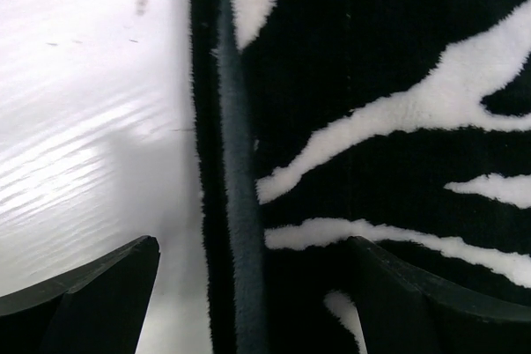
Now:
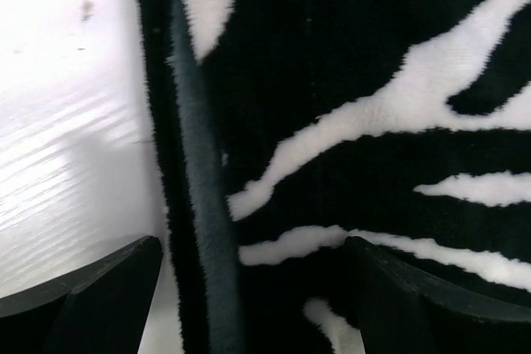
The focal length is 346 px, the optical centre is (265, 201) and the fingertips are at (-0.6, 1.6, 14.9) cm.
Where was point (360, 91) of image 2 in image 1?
[395, 86]
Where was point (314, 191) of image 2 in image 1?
[343, 183]
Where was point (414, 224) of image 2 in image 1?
[442, 221]
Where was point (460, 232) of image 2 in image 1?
[489, 232]
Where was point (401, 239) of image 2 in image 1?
[427, 236]
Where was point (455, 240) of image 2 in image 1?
[483, 240]
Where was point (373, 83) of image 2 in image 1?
[409, 79]
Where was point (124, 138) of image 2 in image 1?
[166, 126]
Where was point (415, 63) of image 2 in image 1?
[451, 62]
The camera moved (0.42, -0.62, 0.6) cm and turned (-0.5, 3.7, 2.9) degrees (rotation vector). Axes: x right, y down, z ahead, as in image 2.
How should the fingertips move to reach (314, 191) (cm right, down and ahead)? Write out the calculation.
Same point in image 1: (343, 183)
Lens distortion: small
With the camera's turn undone = (343, 183) rotated by (0.5, -3.7, -2.9) degrees = (319, 177)
Disparity in y = 177 − 191 = -14 px
Pixels from centre = 177 − 201 = -24 px
Depth = (focal length × move down − pixels from centre × move ahead) ÷ disparity = (346 × (-0.62) − (-24) × 0.6) ÷ (-14) = (-214.52 − (-14.4)) ÷ (-14) = -200.12 ÷ (-14) = 14.3 cm
Right of the camera = (x − centre x) × depth ÷ focal length = (314 − 265) × 14.3 ÷ 346 = 2.0 cm
Down from the camera = (y − centre y) × depth ÷ focal length = (191 − 201) × 14.3 ÷ 346 = -0.4 cm
Offset = (right, down, depth) − fingertips = (2.0, -0.4, 14.3) − (-0.6, 1.6, 14.9) = (2.6, -2.0, -0.6) cm
Between the fingers? maybe
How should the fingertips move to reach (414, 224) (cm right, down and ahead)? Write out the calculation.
Same point in image 1: (442, 221)
Lens distortion: small
With the camera's turn undone = (442, 221) rotated by (0.5, -3.7, -2.9) degrees = (415, 209)
Disparity in y = 209 − 224 = -15 px
Pixels from centre = 209 − 201 = 8 px
Depth = (focal length × move down − pixels from centre × move ahead) ÷ disparity = (346 × (-0.62) − 8 × 0.6) ÷ (-15) = (-214.52 − 4.8) ÷ (-15) = -219.32 ÷ (-15) = 14.6 cm
Right of the camera = (x − centre x) × depth ÷ focal length = (414 − 265) × 14.6 ÷ 346 = 6.3 cm
Down from the camera = (y − centre y) × depth ÷ focal length = (224 − 201) × 14.6 ÷ 346 = 1.0 cm
Offset = (right, down, depth) − fingertips = (6.3, 1.0, 14.6) − (-0.6, 1.6, 14.9) = (6.9, -0.6, -0.3) cm
Between the fingers? no
